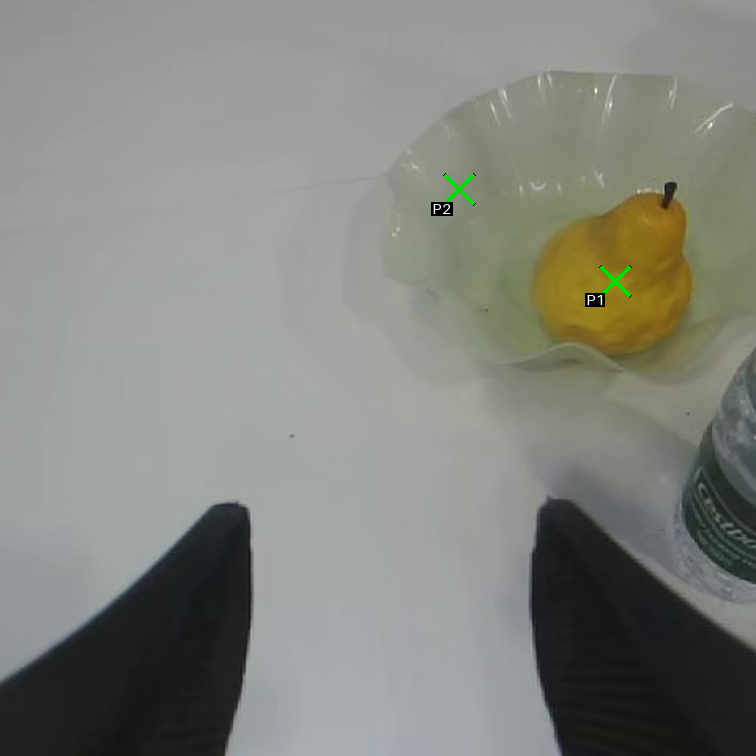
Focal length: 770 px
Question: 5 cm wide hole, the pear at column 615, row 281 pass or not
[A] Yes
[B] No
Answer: [B]

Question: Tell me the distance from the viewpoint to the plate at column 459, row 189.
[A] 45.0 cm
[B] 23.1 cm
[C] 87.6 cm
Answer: [A]

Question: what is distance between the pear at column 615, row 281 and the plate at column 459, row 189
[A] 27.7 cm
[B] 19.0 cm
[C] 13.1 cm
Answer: [C]

